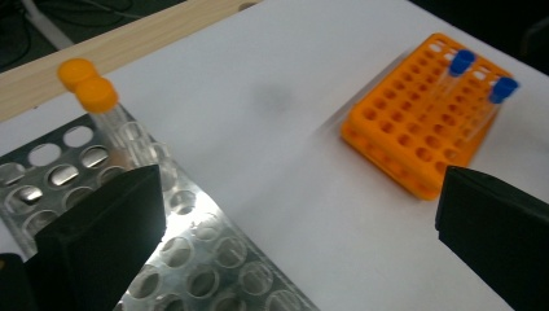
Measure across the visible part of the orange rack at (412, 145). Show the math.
Physical span ≈ 12.4 cm
Edge pixels: (387, 75), (477, 147)
Apparent span = √((477 - 387)² + (147 - 75)²) = 115 px
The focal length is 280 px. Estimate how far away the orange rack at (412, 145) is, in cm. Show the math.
Distance from the camera = focal length × physical span / apparent span = 280 × 12.4 / 115 = 30.2 cm
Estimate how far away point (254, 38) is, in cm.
41.0
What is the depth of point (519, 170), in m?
0.351
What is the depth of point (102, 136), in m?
0.210
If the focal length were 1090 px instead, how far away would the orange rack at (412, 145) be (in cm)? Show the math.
Distance from the camera = focal length × physical span / apparent span = 1090 × 12.4 / 115 = 117.5 cm
